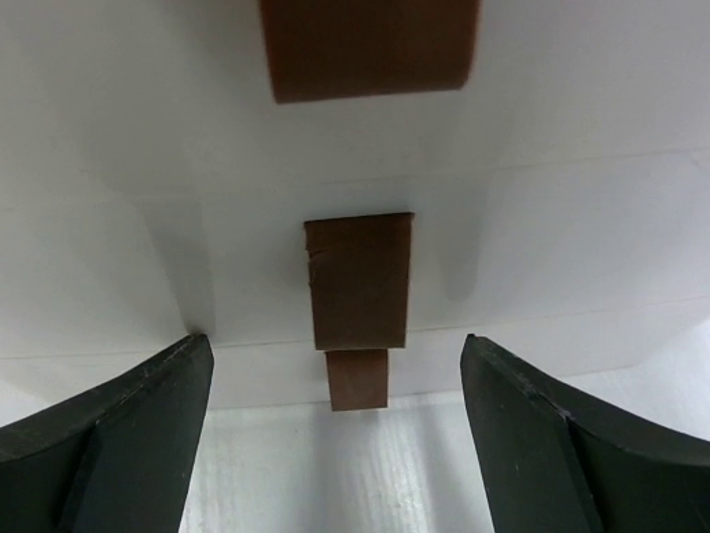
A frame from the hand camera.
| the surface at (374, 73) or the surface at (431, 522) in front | surface at (374, 73) |
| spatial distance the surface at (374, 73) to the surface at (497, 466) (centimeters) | 8.5 |
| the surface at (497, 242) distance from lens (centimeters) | 12.6 |
